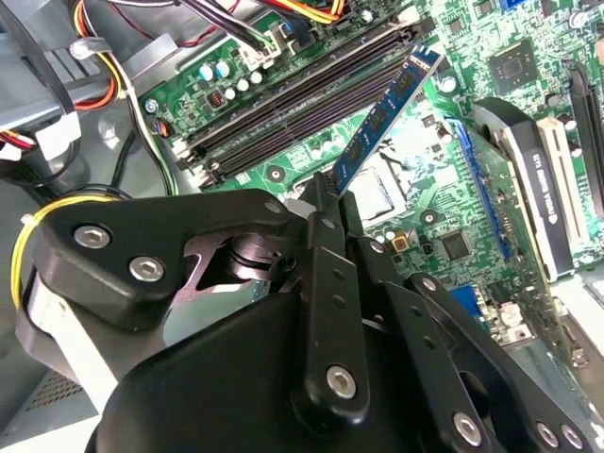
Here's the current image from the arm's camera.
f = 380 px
Guess how far the spot at [105, 59] is from the lens. Answer in cm. Answer: 19.2
Along the viewing direction, how far away is the spot at [556, 144], in cm? Answer: 20.4
Check: the spot at [80, 336] nearer than 4 centimeters to camera? Answer: no
Which is further off, the spot at [576, 153] or the spot at [502, 316]? Answer: spot at [502, 316]
Estimate the distance between the camera and the spot at [33, 431]. Answer in cm. Answer: 16.4
Report the point-to-point distance between the spot at [336, 150] and the spot at [33, 431]. Answer in cm. Answer: 20.7
Tell me how far it is between the spot at [502, 316] and the spot at [80, 336]. Answer in cm. Answer: 26.3
